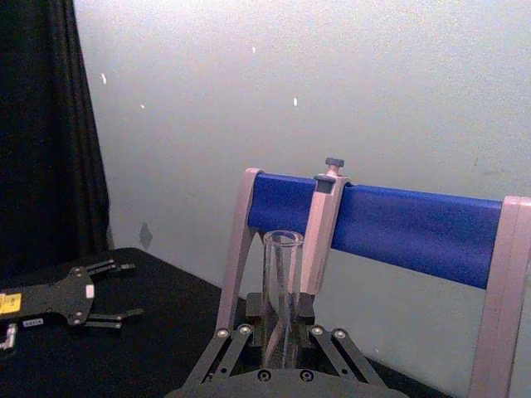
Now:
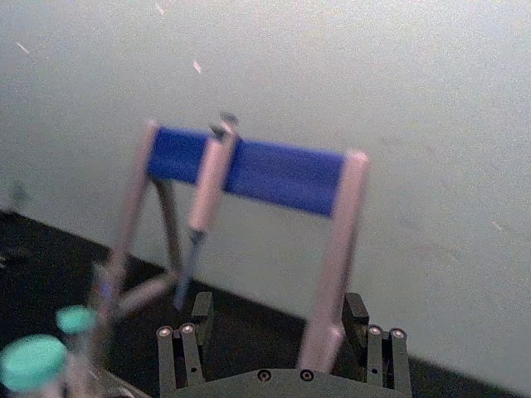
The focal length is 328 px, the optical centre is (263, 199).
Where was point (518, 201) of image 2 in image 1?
out of view
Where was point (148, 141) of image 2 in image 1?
[248, 189]
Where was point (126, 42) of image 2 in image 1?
[226, 87]
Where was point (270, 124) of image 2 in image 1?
[384, 157]
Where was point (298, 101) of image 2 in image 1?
[418, 127]
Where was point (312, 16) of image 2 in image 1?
[430, 22]
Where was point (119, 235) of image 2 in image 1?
[224, 291]
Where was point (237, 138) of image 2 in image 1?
[346, 185]
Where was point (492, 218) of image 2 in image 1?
out of view
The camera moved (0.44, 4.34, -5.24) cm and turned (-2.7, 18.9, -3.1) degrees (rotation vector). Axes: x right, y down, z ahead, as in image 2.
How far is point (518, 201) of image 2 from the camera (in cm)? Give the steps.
Match in image 1: out of view, so can't triangulate
Depth by eye ≈ 37.4 cm
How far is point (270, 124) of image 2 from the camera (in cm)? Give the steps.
Match in image 1: (384, 157)
Lens distortion: small
With the camera's turn undone = (384, 157) rotated by (2.7, -18.9, 3.1) degrees = (273, 148)
Disparity in y = 148 - 124 = 24 px
Pixels from centre = 148 - 199 = -51 px
Depth = (focal length * move down - pixels from centre * move ahead) / disparity = (328 * 4.34 - (-51) * (-5.24)) / 24 = (1423.52 - 267.24) / 24 = 1156.28 / 24 = 48.2 cm
